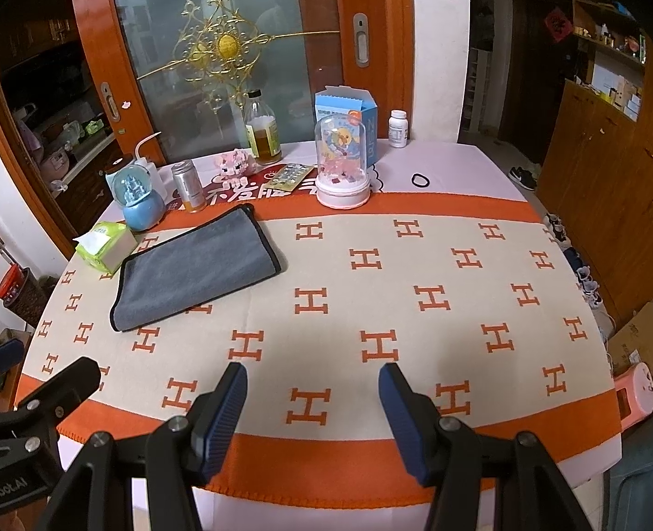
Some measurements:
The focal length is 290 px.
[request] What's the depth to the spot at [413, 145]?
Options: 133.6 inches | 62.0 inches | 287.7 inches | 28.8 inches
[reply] 28.8 inches
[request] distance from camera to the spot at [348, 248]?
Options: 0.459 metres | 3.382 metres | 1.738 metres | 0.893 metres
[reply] 0.459 metres
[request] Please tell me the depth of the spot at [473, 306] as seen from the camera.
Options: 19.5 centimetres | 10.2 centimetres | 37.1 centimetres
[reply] 37.1 centimetres
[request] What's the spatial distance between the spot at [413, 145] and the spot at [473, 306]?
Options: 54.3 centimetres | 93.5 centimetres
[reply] 54.3 centimetres
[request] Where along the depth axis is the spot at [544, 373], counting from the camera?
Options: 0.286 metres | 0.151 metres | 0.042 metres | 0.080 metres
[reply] 0.286 metres
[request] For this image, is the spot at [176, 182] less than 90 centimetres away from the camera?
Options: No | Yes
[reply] Yes
